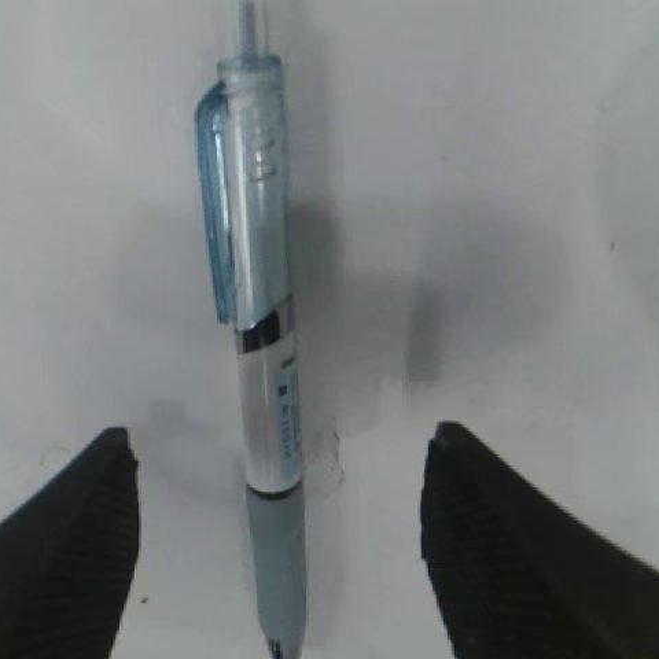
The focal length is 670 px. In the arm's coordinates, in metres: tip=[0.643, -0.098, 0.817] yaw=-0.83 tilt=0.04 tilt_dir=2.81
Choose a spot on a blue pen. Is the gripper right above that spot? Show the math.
Blue pen: pixel (260, 331)
Where the gripper would land: (277, 403)
Offset right in the image ≈ -0.004 m
Offset up in the image ≈ 0.017 m
Image right, in the arm's axes = (cos(yaw), sin(yaw)) = (cos(-0.83), sin(-0.83)) = (0.675, -0.738)
Image up, in the arm's axes = (-sin(yaw), cos(yaw)) = (0.738, 0.675)
Move = offset right × image right + offset up × image up = -0.004 × (0.675, -0.738) + 0.017 × (0.738, 0.675) = (0.010, 0.014) m
Target = tip + move = (0.643, -0.098) + (0.010, 0.014) = (0.653, -0.084) m
Length of the move = √(0.010² + 0.014²) = 0.017 m
Lined up (within 0.02 m)? 0.017 < 0.02, so yes
